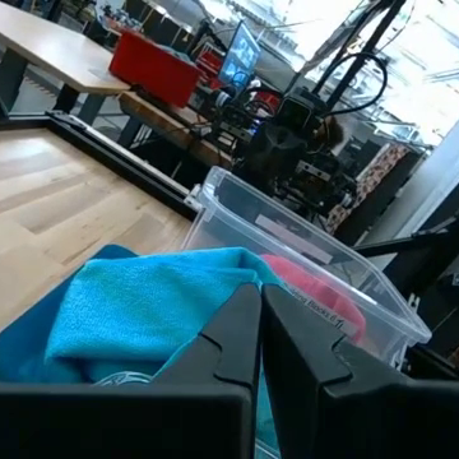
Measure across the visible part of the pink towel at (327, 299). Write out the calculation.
Real size ~ 9.9 cm
Edge pixels: (279, 257), (364, 332)
Size in the image = sqrt((364 - 279)**2 + (332 - 257)**2) = 113 px
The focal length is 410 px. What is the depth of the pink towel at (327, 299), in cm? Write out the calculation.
Distance from the camera = focal length * real size / size in the image = 410 * 9.9 / 113 = 35.9 cm
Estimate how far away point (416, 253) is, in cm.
76.8
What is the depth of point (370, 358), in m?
0.067
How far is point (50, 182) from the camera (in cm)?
56.8
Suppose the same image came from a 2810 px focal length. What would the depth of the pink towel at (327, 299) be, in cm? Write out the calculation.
Distance from the camera = focal length * real size / size in the image = 2810 * 9.9 / 113 = 246.2 cm
